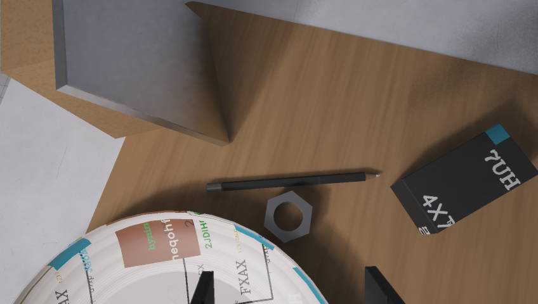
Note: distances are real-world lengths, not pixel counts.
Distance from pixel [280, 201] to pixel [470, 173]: 13 centimeters
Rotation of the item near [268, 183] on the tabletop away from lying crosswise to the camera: 3 degrees
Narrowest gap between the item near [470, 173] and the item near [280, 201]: 6 centimeters
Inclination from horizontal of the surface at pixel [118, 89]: 70 degrees
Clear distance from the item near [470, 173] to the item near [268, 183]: 1 centimeter
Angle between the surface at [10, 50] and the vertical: 90 degrees
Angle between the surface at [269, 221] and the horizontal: 1 degree
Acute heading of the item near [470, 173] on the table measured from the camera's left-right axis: 29 degrees
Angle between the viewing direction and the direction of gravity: 16 degrees
